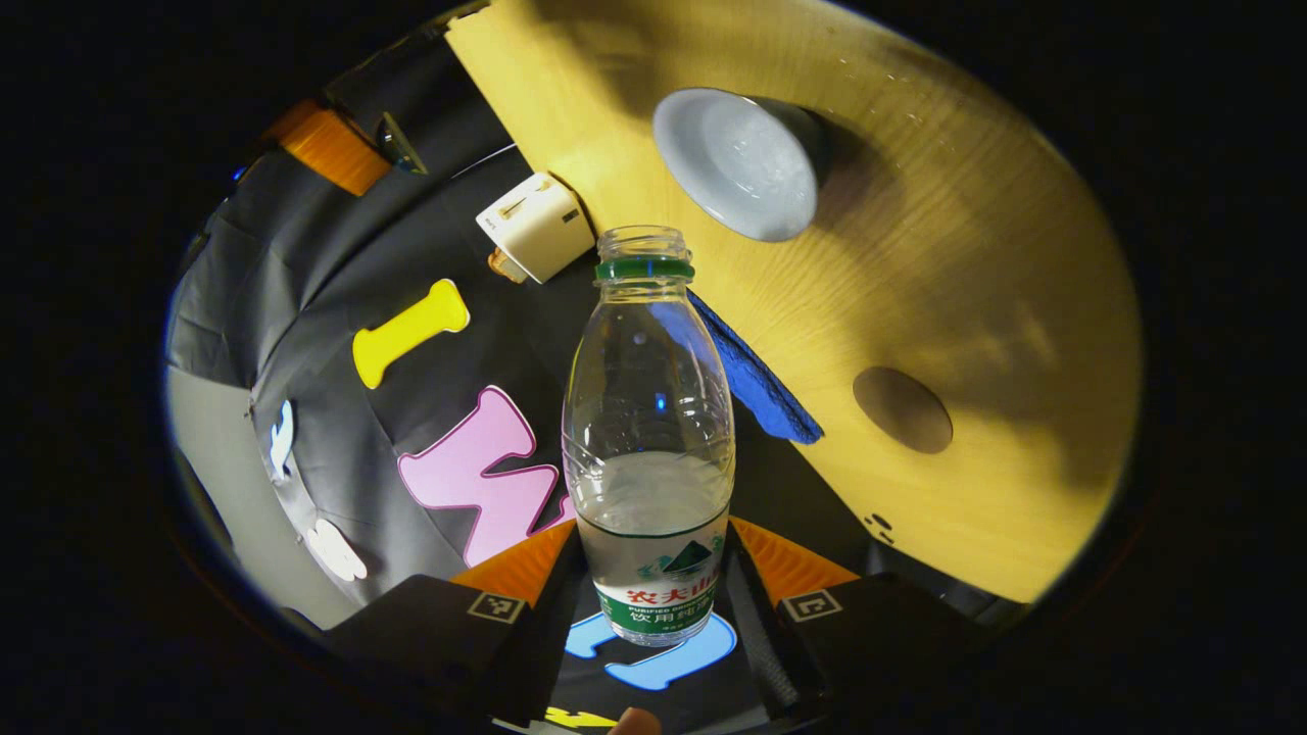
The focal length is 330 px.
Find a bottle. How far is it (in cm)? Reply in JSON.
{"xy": [646, 406], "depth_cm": 9.3}
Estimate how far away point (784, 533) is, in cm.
48.7
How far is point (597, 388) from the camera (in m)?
0.095
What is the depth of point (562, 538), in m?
0.114
